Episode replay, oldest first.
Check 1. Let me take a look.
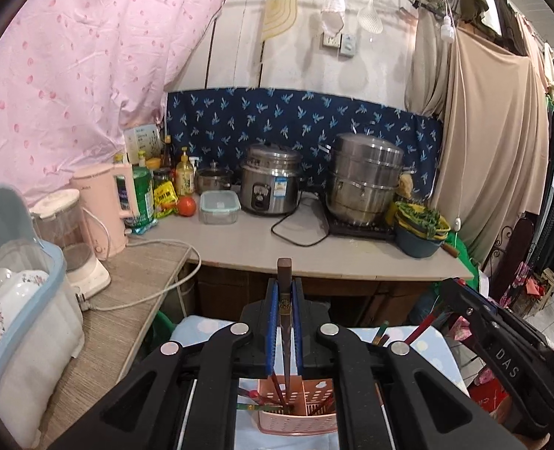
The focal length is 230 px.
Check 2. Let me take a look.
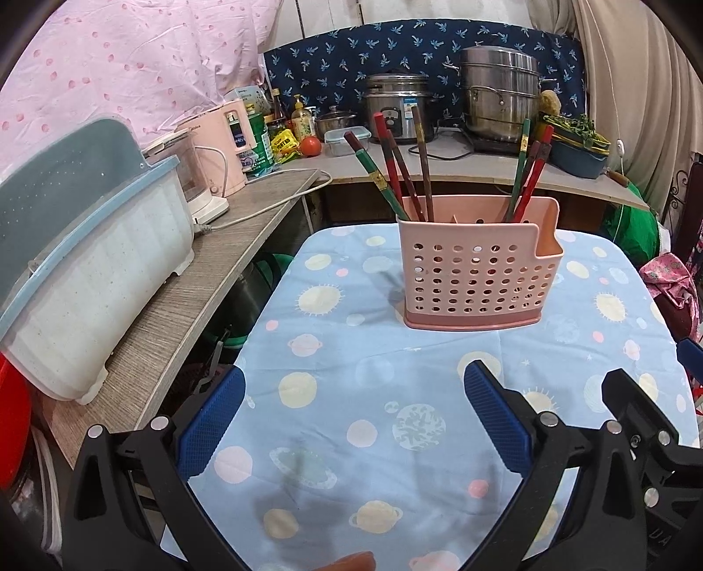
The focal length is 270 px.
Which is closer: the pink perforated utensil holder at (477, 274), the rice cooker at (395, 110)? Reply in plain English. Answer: Looks like the pink perforated utensil holder.
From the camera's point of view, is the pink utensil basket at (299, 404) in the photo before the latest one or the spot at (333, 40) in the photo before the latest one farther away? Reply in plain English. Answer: the spot at (333, 40) in the photo before the latest one
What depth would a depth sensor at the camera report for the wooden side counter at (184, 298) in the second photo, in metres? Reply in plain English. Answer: Roughly 0.336 m from the viewpoint.
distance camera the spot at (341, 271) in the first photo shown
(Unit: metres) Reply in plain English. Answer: I'd say 0.651 m.
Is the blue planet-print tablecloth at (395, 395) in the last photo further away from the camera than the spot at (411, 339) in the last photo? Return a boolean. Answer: False
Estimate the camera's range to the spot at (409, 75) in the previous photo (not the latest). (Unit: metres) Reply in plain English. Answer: I'd say 0.918 m.
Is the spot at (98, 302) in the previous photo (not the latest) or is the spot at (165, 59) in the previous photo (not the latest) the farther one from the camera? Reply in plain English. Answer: The spot at (165, 59) in the previous photo (not the latest) is farther.
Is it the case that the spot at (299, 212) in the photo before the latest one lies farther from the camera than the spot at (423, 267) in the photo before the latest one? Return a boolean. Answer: True
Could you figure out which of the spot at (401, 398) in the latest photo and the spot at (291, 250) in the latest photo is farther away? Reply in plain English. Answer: Looks like the spot at (291, 250) in the latest photo.
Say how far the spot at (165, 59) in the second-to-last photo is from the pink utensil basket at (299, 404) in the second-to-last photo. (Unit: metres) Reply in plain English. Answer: Approximately 1.203 m.
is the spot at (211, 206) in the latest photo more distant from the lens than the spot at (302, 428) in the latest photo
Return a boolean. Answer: True
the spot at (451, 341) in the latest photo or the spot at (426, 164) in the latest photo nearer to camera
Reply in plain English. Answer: Pretty sure it's the spot at (426, 164) in the latest photo.
